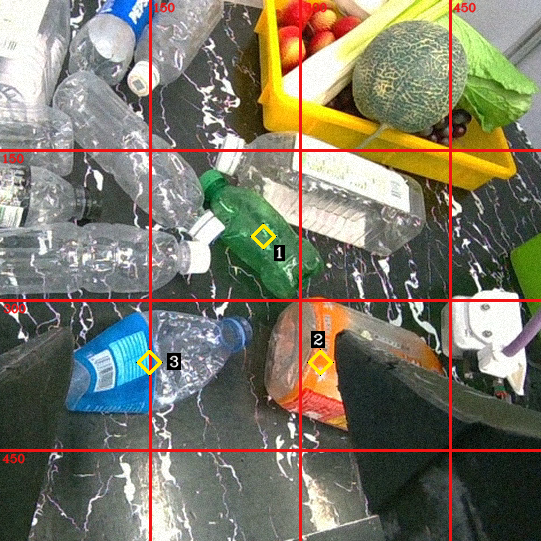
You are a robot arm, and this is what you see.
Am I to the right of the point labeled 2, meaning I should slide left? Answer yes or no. no
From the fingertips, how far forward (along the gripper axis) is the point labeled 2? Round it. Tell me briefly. The point labeled 2 is 10 centimetres ahead.
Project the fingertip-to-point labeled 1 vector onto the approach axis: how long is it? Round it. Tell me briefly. Approx. 24 centimetres.
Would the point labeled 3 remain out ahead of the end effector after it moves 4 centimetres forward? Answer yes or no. yes
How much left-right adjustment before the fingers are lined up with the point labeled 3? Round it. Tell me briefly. I'd say 4 centimetres left.
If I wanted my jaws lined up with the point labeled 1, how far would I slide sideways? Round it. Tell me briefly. 6 centimetres right or so.
